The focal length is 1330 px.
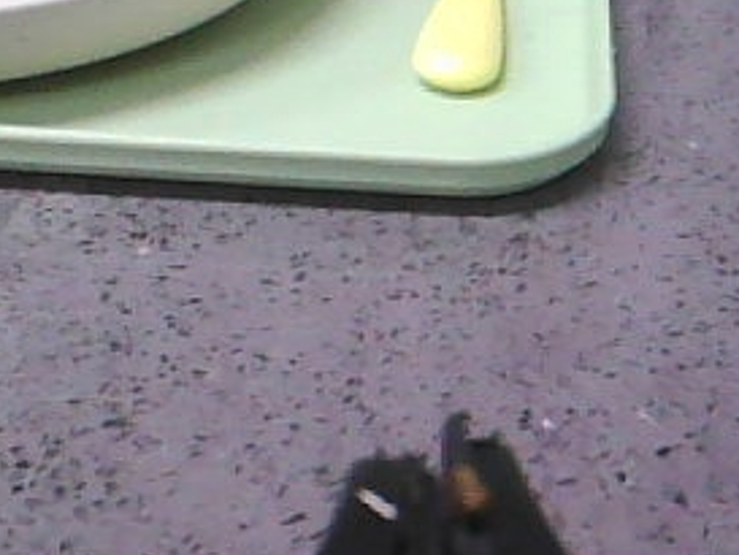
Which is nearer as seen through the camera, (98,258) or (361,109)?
(98,258)

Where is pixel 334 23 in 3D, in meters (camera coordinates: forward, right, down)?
(0.365, -0.010, -0.070)

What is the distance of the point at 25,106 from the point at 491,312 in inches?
5.32

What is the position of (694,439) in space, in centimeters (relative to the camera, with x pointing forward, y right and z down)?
(22.6, 5.5, 2.7)

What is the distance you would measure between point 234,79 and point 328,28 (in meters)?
0.039

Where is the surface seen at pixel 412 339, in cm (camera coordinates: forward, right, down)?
(25.0, 0.8, 1.2)

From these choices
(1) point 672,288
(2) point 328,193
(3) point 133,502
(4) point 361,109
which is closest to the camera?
(3) point 133,502

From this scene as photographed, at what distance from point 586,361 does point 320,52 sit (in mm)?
139

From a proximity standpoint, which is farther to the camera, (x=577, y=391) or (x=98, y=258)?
(x=98, y=258)

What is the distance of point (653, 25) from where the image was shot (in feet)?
1.206

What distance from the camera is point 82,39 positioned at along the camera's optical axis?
1.015 feet

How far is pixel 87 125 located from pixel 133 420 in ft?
0.348

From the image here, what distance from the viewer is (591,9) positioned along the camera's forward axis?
1.186 feet

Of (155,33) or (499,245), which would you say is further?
(155,33)

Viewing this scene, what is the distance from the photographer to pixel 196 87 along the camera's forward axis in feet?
1.094

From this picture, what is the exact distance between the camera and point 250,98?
32.7 centimetres

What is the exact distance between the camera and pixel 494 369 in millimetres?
243

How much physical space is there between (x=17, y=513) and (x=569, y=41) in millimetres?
202

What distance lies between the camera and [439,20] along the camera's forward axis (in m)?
0.351

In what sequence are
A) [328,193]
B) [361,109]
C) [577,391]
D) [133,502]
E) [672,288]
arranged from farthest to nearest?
[361,109] → [328,193] → [672,288] → [577,391] → [133,502]

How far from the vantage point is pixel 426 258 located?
273mm

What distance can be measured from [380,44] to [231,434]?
15.5cm

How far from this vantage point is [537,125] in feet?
1.031
